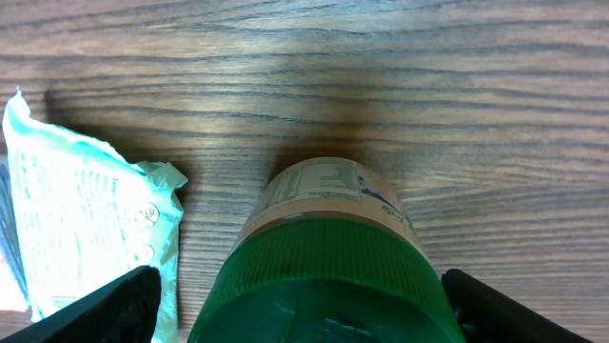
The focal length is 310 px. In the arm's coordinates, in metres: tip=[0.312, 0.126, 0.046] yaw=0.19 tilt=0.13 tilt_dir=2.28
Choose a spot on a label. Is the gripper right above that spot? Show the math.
Label: pixel (326, 185)
Where the gripper would land: (309, 208)
Gap right in the picture: about 0.007 m
Gap up in the picture: about 0.025 m
Picture right, in the arm's axes = (cos(yaw), sin(yaw)) = (cos(0.19), sin(0.19)) = (0.982, 0.189)
Picture up, in the arm's axes = (-sin(yaw), cos(yaw)) = (-0.189, 0.982)
Move = gap right * picture right + gap up * picture up = 0.007 * (0.982, 0.189) + 0.025 * (-0.189, 0.982) = (0.002, 0.026) m
New position = tip + move = (0.312, 0.126) + (0.002, 0.026) = (0.314, 0.152) m
Distance to move = sqrt(0.002^2 + 0.026^2) = 0.026 m
Lined up (within 0.02 m)? 0.026 >= 0.02, so no
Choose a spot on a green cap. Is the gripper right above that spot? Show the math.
Green cap: pixel (326, 280)
Where the gripper would land: (309, 208)
Gap right in the picture: about 0.007 m
Gap up in the picture: about 0.021 m, ignoring height (the point only appears below the landing spot because of the viewpoint)
Picture right, in the arm's axes = (cos(yaw), sin(yaw)) = (cos(0.19), sin(0.19)) = (0.982, 0.189)
Picture up, in the arm's axes = (-sin(yaw), cos(yaw)) = (-0.189, 0.982)
Move = gap right * picture right + gap up * picture up = 0.007 * (0.982, 0.189) + 0.021 * (-0.189, 0.982) = (0.003, 0.022) m
New position = tip + move = (0.312, 0.126) + (0.003, 0.022) = (0.315, 0.148) m
Distance to move = sqrt(0.003^2 + 0.022^2) = 0.022 m
Lined up (within 0.02 m)? 0.022 >= 0.02, so no
